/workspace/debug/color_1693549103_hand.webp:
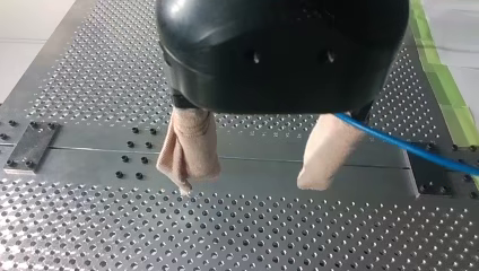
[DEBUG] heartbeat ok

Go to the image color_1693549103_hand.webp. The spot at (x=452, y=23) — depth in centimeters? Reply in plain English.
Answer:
Around 80.0 centimetres.
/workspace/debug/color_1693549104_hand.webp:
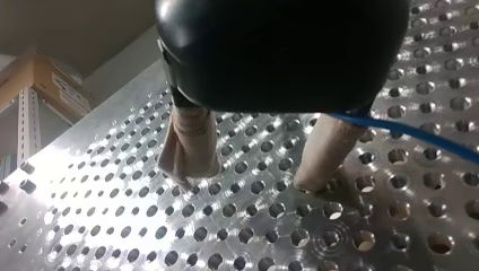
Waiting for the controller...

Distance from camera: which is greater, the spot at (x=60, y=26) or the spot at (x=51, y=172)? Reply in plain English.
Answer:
the spot at (x=60, y=26)
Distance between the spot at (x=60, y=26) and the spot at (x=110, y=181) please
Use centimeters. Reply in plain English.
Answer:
215.3 centimetres or so.
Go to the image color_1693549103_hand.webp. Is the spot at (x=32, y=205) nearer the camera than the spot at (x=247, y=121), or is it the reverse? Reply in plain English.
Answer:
The spot at (x=32, y=205) is nearer the lens.
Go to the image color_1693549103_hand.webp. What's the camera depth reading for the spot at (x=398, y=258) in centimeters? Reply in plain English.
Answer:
44.8 centimetres or so.
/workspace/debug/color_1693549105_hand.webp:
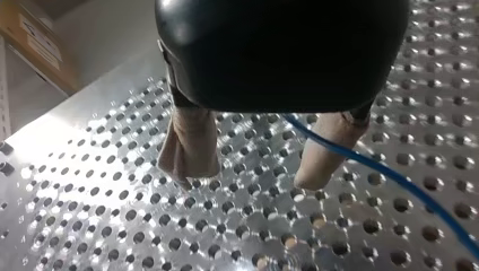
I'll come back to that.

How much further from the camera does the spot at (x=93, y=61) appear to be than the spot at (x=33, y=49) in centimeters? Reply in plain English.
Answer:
My estimate is 32.8 centimetres.
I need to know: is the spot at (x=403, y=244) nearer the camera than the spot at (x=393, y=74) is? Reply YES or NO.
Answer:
YES
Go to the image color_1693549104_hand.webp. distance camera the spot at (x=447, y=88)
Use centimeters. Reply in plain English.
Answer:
It's about 17.2 centimetres away.
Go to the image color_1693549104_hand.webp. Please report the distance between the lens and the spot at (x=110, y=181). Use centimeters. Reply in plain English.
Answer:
I'd say 25.4 centimetres.
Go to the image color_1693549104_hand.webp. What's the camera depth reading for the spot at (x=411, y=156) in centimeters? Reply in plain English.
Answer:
I'd say 15.9 centimetres.
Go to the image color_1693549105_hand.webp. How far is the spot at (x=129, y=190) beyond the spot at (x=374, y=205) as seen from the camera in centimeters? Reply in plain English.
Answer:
6.5 centimetres more distance.
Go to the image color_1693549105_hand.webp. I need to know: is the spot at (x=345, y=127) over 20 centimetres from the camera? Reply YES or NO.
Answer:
NO
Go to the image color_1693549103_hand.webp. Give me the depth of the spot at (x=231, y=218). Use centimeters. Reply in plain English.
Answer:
I'd say 48.0 centimetres.
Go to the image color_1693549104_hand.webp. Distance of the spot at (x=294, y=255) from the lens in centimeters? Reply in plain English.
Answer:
About 15.5 centimetres.
